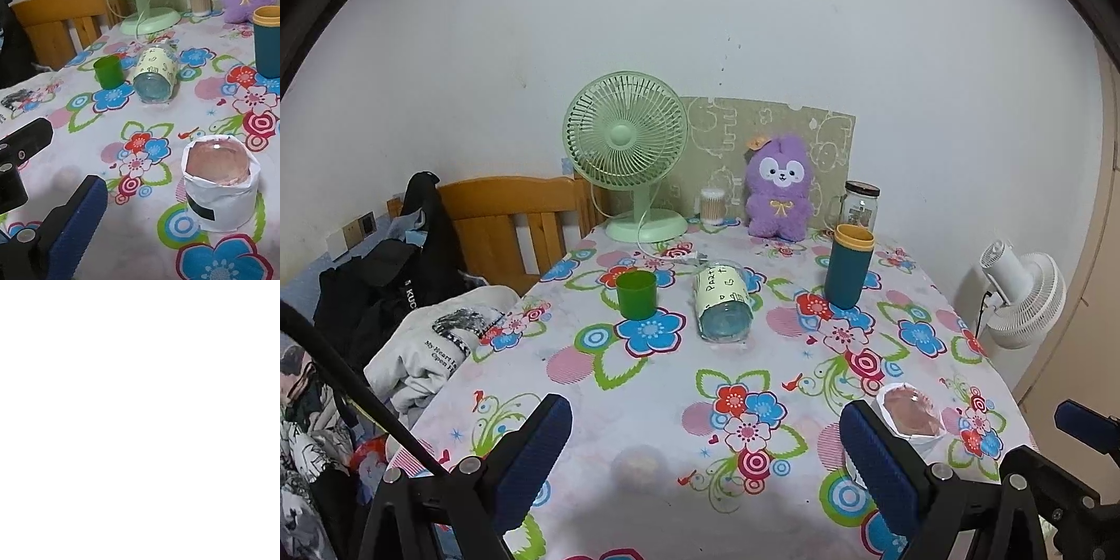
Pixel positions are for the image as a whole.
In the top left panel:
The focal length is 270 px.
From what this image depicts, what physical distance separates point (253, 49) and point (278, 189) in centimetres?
33.8

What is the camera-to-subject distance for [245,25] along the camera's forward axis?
22.68 inches

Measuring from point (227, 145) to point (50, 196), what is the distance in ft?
0.775

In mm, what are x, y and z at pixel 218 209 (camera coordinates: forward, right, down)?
(217, 64, 60)

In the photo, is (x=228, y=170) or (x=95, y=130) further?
(x=95, y=130)

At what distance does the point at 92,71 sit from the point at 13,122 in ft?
0.667

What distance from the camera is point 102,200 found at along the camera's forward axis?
0.114 metres

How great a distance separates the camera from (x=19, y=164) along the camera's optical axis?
144mm

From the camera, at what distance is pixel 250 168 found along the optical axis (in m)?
0.209

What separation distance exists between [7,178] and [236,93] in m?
0.356

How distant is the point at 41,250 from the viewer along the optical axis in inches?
3.01

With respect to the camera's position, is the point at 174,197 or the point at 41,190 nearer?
the point at 174,197

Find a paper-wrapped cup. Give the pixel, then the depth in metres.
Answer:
(221, 189), 0.200 metres

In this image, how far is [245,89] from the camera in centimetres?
38.5

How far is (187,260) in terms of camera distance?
0.766ft

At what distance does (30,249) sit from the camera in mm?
77

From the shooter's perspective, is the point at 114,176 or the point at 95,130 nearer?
the point at 114,176

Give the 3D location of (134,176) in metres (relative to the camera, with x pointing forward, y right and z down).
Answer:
(0.329, -0.008, 0.044)
